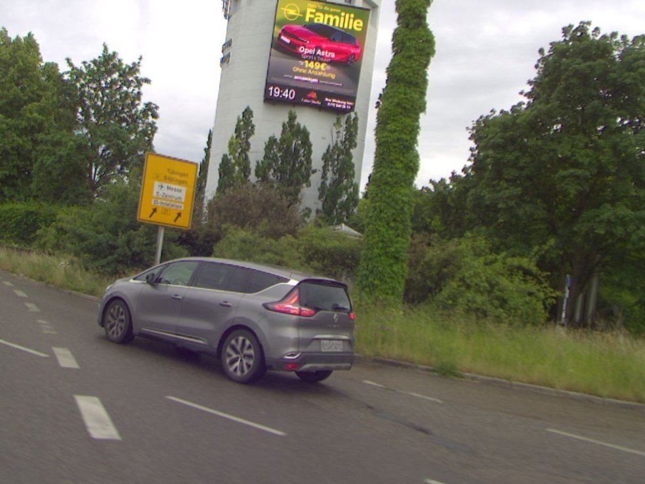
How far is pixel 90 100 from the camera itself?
34.4 m

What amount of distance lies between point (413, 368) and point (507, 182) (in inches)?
857

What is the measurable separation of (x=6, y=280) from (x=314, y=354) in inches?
636

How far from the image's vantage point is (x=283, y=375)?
336 inches

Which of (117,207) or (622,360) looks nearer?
(622,360)

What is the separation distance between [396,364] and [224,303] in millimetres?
5832

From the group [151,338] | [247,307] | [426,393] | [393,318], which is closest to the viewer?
[247,307]

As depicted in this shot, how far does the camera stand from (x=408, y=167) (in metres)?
18.3

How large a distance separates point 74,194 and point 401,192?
20.7 metres

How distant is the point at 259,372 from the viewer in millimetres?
8677

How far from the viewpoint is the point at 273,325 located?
8.60 meters

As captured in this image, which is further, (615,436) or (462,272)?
(462,272)

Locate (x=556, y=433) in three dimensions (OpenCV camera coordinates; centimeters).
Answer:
(318, 255, 951)

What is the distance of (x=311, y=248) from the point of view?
20.8 m

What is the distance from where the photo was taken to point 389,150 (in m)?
18.3

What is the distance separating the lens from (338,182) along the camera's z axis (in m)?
56.2

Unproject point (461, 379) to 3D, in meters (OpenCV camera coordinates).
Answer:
(2.79, 2.69, 13.77)

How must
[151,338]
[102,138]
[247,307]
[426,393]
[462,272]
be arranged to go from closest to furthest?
[247,307]
[151,338]
[426,393]
[462,272]
[102,138]

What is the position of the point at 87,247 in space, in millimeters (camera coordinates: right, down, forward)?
(-7213, 170, 19097)

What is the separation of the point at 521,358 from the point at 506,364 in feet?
1.92

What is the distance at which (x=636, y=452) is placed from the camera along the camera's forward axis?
30.0 feet

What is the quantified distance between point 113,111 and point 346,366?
27892 millimetres

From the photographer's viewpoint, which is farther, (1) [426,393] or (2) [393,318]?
(2) [393,318]
